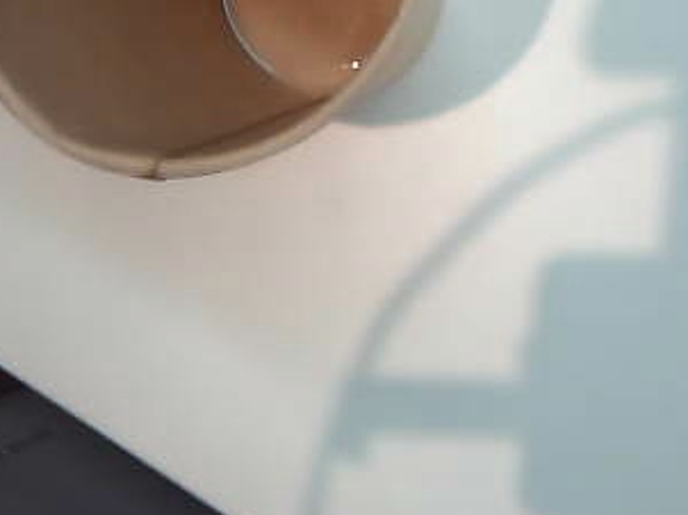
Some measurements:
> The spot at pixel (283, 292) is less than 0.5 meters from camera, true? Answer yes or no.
yes
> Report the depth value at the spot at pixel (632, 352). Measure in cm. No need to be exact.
24 centimeters
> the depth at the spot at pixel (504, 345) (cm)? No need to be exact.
25 centimeters
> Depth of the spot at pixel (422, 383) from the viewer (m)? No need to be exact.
0.25 meters
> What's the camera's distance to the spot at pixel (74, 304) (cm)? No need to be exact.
27 centimeters
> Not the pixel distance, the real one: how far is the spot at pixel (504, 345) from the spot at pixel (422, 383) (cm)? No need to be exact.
2 centimeters
